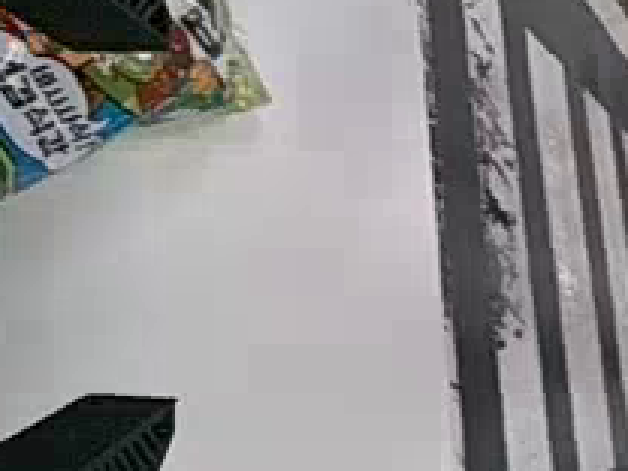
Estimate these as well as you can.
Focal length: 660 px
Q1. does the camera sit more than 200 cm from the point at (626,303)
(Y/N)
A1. Y.

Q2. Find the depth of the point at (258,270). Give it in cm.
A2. 39

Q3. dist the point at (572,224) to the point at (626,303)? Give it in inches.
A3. 37

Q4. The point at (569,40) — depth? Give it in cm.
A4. 383

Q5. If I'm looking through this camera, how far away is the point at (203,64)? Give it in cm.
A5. 32

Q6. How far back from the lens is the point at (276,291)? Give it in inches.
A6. 16

